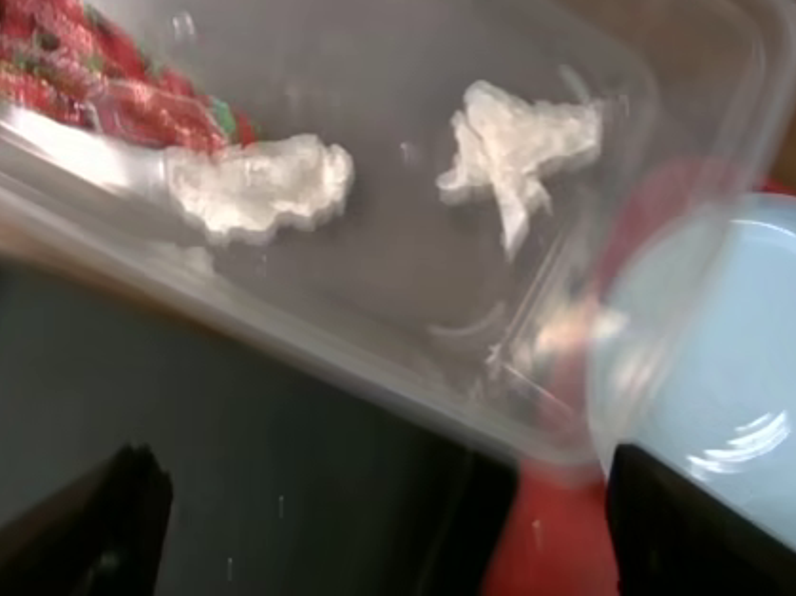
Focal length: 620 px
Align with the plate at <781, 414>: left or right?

Easy: right.

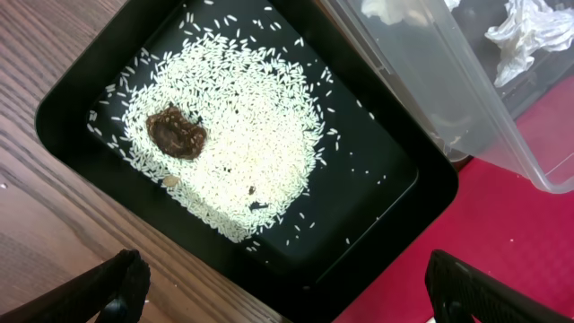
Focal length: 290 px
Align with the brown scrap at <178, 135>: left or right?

Easy: left.

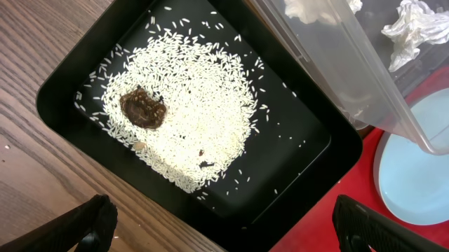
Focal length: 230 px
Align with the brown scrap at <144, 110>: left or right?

Easy: left.

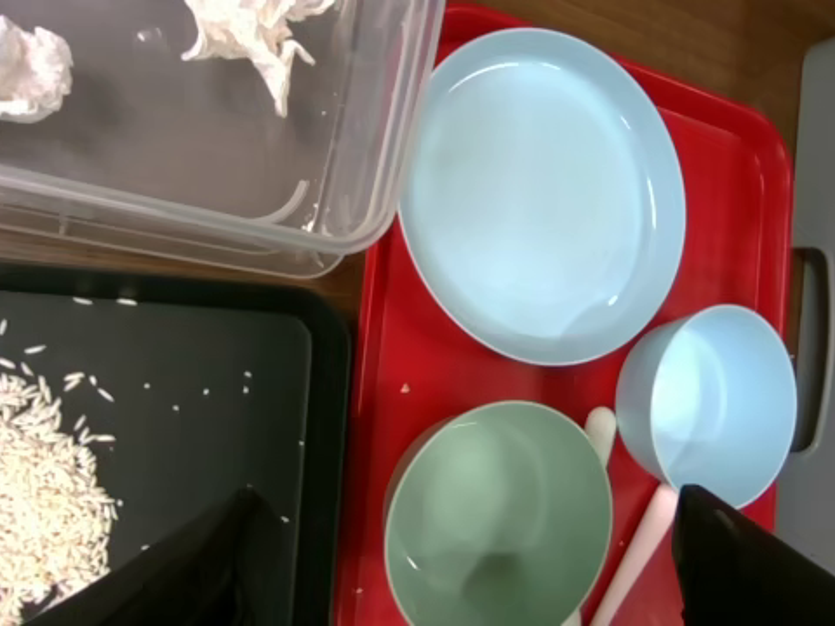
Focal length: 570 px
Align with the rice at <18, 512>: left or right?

Easy: left.

